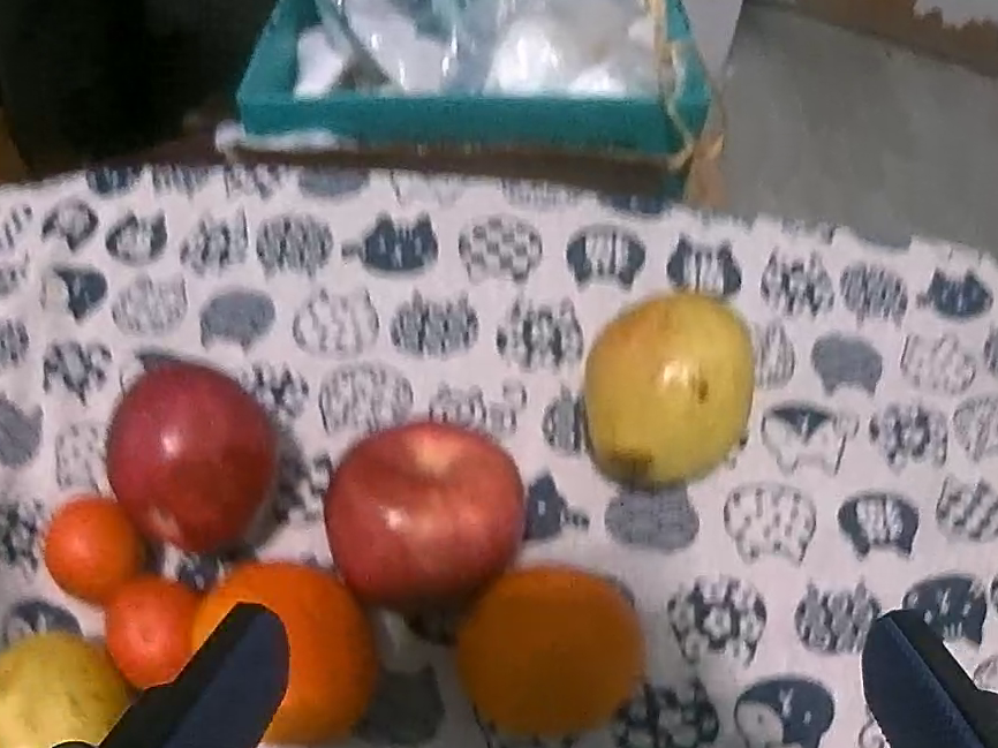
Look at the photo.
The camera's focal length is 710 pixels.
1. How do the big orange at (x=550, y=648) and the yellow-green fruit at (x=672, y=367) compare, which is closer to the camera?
The big orange is closer.
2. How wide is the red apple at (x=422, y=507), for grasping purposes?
6.9 cm
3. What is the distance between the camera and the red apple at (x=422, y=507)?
The red apple at (x=422, y=507) sits about 22.5 cm away.
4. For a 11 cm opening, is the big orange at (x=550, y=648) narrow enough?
Yes
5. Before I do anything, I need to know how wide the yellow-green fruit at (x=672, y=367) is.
Just about 6.7 cm.
